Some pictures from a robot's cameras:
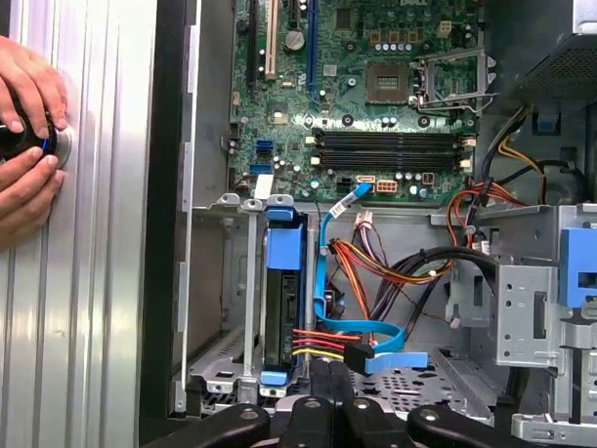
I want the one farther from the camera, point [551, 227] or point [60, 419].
point [60, 419]
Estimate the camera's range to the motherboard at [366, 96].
38.0 centimeters
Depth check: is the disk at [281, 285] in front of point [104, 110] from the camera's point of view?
yep
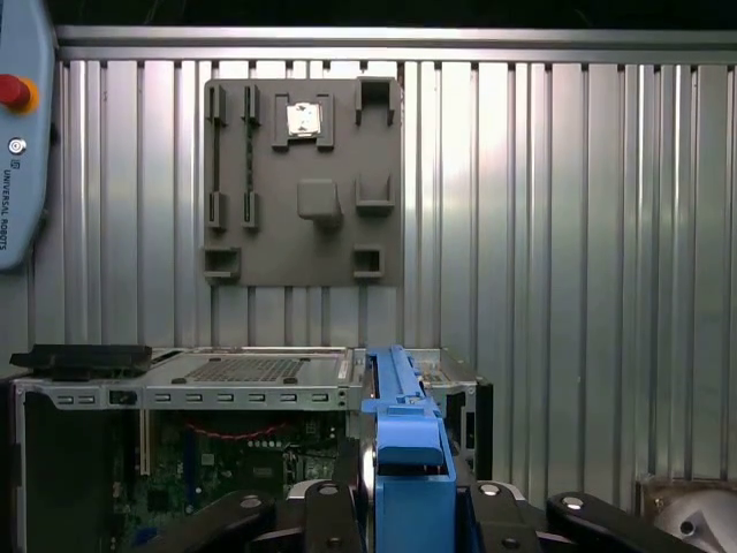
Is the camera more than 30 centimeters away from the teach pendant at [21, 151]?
yep
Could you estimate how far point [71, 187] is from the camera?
47.9 centimeters
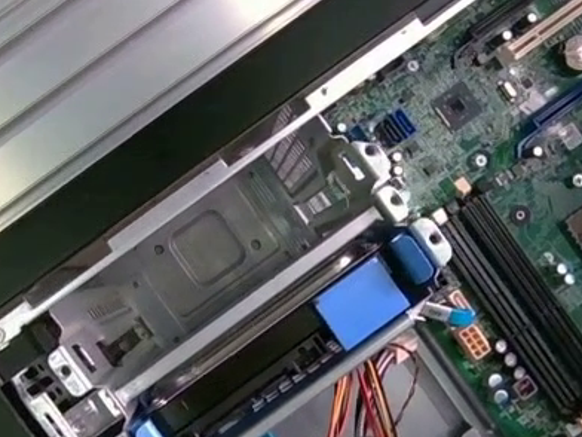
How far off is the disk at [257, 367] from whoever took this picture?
19.4 centimeters
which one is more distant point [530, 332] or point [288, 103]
point [530, 332]
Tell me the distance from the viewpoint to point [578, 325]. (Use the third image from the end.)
21.7 centimeters
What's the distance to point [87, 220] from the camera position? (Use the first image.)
43.1 centimeters
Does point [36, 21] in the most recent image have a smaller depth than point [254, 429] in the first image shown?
nope
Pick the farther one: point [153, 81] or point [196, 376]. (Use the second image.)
point [153, 81]
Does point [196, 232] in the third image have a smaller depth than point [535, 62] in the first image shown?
nope
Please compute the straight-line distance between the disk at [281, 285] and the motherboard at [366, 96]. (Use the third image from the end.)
22.4 centimeters
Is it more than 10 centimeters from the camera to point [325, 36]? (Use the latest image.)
yep
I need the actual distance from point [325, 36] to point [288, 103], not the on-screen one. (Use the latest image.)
2.3 centimeters
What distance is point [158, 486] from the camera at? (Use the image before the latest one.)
47.1 centimeters
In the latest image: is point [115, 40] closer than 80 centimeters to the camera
yep
